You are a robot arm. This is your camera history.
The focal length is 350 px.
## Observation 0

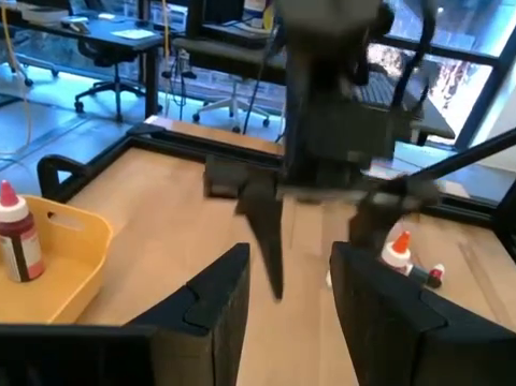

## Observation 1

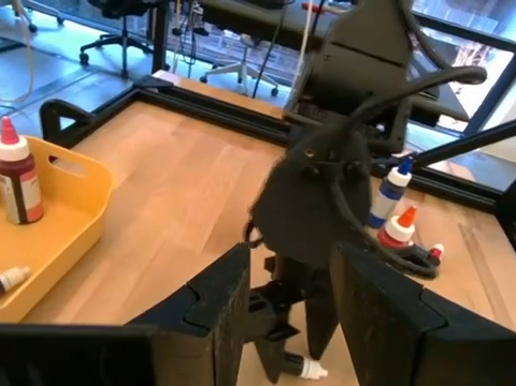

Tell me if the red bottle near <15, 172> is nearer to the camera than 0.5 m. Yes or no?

yes

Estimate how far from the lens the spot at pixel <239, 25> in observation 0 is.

It's about 1.089 m away.

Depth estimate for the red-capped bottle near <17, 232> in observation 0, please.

Roughly 0.347 m from the viewpoint.

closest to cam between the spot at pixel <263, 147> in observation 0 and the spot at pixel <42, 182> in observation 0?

The nearer one is the spot at pixel <42, 182> in observation 0.

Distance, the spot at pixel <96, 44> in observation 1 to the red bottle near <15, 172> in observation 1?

My estimate is 3.089 m.

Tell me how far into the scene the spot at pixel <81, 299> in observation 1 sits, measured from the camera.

About 0.323 m from the camera.

